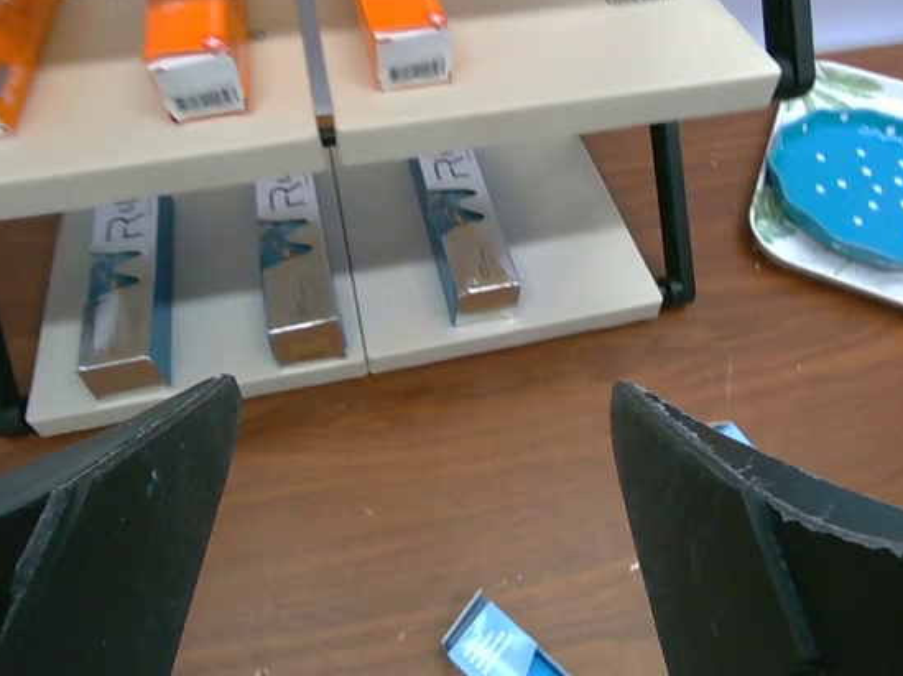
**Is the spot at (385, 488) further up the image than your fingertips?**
no

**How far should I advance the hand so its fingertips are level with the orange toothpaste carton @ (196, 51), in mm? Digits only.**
174

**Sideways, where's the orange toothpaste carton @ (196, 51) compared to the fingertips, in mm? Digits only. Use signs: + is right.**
-101

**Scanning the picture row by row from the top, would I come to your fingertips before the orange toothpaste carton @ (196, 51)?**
no

